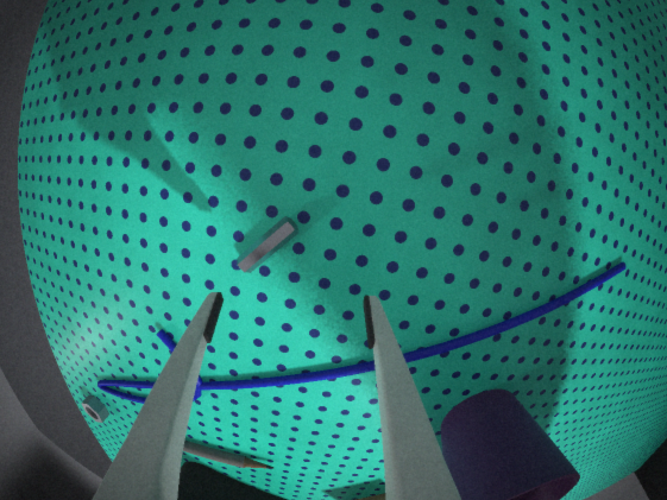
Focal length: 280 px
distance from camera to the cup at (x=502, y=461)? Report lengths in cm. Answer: 8.9 cm
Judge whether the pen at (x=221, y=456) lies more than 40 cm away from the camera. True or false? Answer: false
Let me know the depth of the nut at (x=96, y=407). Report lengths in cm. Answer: 17.2 cm
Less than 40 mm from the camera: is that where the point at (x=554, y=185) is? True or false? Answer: false
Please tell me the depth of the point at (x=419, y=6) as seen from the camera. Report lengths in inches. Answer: 3.3 in
